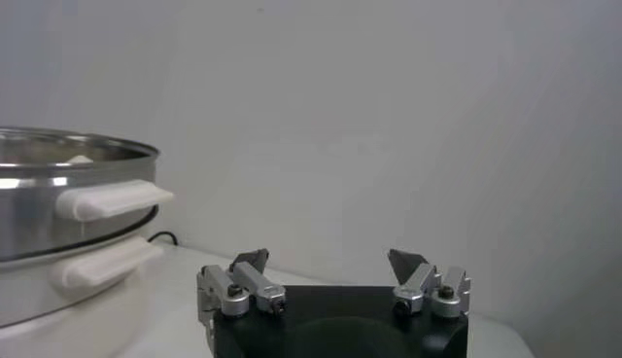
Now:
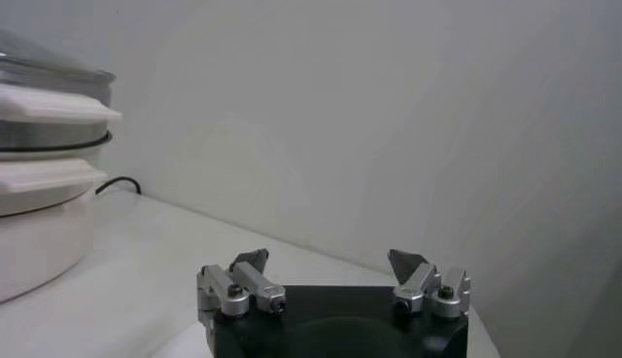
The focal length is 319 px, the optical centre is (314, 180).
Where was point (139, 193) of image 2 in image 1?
[176, 244]
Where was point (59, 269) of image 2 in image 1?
[124, 339]
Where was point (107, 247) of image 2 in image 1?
[158, 307]
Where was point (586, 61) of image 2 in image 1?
[600, 83]
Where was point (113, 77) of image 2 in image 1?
[158, 153]
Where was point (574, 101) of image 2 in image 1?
[593, 122]
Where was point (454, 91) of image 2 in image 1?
[472, 123]
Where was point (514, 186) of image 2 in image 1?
[543, 208]
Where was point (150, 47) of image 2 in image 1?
[176, 106]
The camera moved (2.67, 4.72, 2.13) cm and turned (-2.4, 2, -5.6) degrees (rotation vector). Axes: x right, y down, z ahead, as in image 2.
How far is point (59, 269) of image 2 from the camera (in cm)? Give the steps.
Match in image 1: (124, 339)
Lens distortion: small
With the camera's turn undone = (124, 339) rotated by (2.4, -2, 5.6) degrees = (98, 306)
Parallax in x = 98 - 59 = 39 px
Pixels from centre = 98 - 314 = -216 px
Depth = (focal length * move right - pixels from centre * move ahead) / parallax = (319 * 2.67 - (-216) * 2.13) / 39 = (851.73 - (-460.08)) / 39 = 1311.81 / 39 = 33.6 cm
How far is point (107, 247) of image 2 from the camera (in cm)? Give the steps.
Match in image 1: (158, 307)
Lens distortion: small
With the camera's turn undone = (158, 307) rotated by (2.4, -2, 5.6) degrees = (135, 278)
Parallax in y = 278 - 247 = 31 px
Pixels from centre = 278 - 180 = 98 px
Depth = (focal length * move down - pixels from centre * move ahead) / parallax = (319 * 4.72 - 98 * 2.13) / 31 = (1505.68 - 208.74) / 31 = 1296.94 / 31 = 41.8 cm
